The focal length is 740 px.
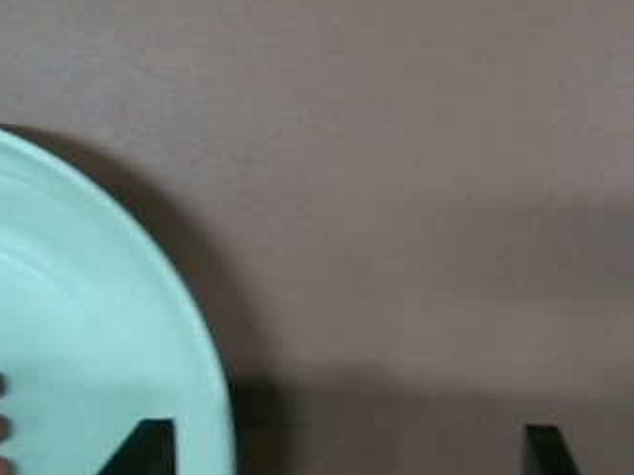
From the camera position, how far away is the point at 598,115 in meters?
0.216

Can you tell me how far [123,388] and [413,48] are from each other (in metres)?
0.138

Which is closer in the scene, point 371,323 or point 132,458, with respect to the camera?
point 132,458

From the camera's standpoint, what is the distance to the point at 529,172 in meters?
0.221

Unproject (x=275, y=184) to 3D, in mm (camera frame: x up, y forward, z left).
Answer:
(17, 231, 12)

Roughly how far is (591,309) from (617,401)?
0.030 meters

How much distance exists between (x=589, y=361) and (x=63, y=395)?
0.536ft

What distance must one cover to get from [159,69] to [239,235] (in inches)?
2.25

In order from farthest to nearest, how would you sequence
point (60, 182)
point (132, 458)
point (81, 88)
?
point (81, 88)
point (60, 182)
point (132, 458)

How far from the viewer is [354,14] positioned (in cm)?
22.3

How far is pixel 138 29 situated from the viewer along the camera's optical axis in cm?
23.3

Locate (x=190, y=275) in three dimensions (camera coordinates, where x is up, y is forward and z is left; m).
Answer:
(-0.012, 0.237, 0.039)

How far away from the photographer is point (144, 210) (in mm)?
237

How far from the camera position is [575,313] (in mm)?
222

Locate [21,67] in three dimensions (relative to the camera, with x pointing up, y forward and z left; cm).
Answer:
(5.4, 23.9, 9.2)

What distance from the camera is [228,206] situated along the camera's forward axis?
234 mm

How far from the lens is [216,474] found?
0.216 metres

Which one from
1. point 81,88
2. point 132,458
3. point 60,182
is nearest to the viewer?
point 132,458

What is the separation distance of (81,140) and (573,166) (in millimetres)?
153

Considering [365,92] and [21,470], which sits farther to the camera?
[21,470]

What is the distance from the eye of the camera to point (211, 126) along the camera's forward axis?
232 mm

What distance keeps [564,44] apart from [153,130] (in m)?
0.129
